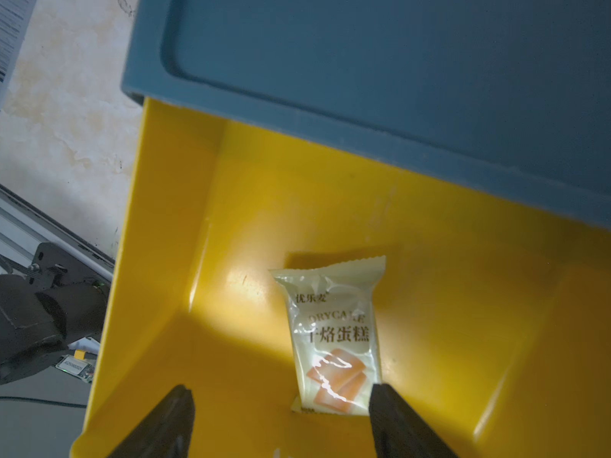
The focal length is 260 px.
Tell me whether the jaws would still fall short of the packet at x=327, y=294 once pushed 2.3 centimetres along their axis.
Yep

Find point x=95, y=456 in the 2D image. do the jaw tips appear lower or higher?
Higher

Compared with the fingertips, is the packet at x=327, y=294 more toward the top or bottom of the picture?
Top

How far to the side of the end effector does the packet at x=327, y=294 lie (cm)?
right by 1.8

